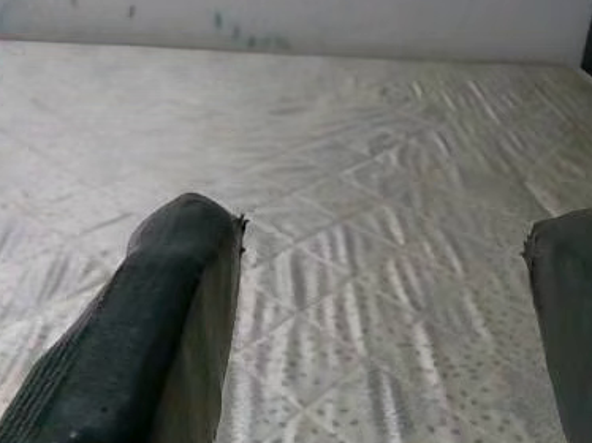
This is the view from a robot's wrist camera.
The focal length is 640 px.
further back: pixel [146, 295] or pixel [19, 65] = pixel [19, 65]
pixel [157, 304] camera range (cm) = 6.9
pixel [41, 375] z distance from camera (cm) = 6.4
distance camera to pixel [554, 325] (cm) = 9.3
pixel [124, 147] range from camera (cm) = 99.6
